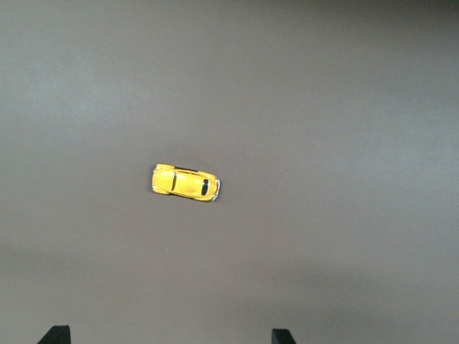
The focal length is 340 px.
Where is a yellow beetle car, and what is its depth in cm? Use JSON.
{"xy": [199, 185], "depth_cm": 53.5}
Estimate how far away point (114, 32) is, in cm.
54.1
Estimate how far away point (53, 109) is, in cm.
56.1
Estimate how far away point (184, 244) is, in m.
0.586
